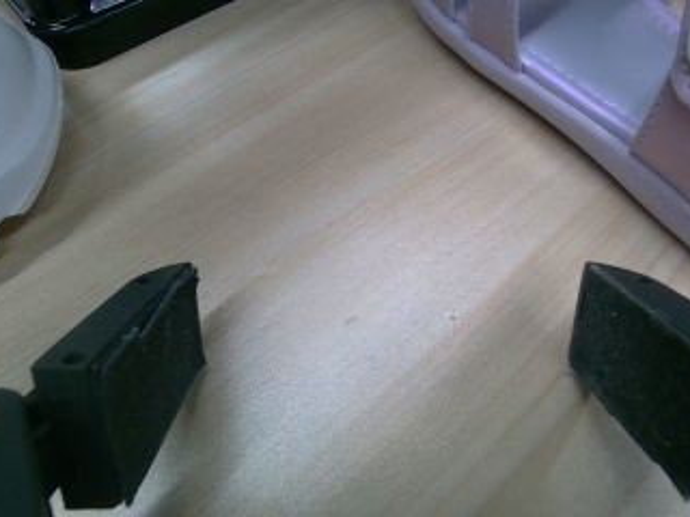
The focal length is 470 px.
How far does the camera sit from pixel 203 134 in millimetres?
135

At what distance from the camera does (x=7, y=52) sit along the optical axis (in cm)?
10.5

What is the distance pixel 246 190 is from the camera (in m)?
0.125

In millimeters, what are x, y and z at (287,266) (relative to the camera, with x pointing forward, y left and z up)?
(114, 14, -2)

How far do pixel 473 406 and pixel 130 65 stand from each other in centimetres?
14.1

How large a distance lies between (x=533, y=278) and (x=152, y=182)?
0.102 meters

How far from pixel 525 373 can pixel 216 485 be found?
68mm

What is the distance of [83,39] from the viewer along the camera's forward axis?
0.140 meters

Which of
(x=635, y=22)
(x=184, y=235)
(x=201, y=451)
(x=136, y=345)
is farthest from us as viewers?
(x=635, y=22)

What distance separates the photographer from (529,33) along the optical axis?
0.136 metres

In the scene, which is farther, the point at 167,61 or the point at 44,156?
the point at 167,61

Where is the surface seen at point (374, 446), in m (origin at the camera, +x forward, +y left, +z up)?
(0.094, -0.006, -0.038)

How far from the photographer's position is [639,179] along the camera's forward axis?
114mm

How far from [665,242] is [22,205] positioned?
0.155 meters

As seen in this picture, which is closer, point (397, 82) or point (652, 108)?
point (652, 108)

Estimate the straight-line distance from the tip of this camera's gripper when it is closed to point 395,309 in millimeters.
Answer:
7

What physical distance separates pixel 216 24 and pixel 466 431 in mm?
147

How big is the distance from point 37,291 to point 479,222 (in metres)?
0.110

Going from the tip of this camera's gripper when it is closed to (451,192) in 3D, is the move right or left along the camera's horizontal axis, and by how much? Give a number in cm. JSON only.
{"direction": "right", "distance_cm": 2.0}

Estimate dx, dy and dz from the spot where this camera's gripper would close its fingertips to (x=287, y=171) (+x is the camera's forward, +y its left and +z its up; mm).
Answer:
(14, 24, 31)

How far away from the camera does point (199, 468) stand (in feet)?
0.302

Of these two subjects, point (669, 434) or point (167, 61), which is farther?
point (167, 61)

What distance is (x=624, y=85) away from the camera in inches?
4.95

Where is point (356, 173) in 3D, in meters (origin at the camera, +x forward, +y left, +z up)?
(0.128, -0.003, 0.023)

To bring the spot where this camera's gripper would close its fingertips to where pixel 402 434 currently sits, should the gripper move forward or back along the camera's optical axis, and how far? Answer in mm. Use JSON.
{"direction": "back", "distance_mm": 18}

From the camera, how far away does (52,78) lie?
4.51 inches

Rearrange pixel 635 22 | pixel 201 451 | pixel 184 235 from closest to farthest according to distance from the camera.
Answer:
pixel 201 451
pixel 184 235
pixel 635 22
